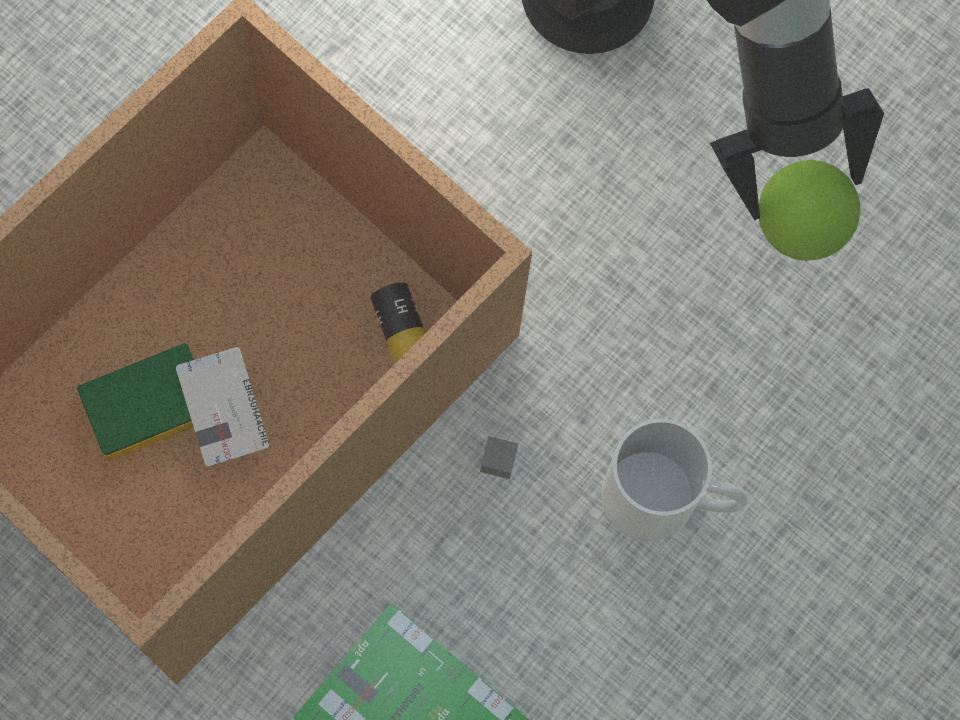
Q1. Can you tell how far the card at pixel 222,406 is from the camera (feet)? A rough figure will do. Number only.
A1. 5

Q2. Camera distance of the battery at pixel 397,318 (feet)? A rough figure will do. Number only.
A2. 6

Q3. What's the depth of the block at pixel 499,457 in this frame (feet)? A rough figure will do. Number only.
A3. 5

